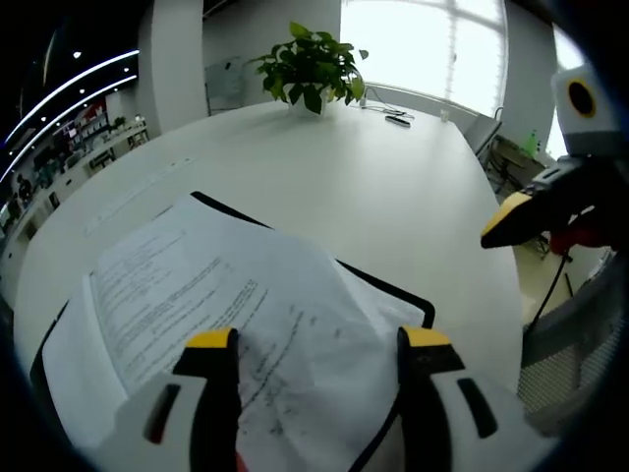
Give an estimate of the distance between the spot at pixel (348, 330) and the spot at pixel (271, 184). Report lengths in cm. 21.6 centimeters
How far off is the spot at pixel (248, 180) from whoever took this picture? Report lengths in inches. 11.1 inches
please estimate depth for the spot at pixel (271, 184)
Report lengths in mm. 271 millimeters
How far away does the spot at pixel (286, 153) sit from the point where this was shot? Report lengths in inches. 14.1 inches
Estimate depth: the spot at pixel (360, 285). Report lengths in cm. 14.6 centimeters
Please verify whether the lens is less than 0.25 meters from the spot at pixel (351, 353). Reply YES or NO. YES
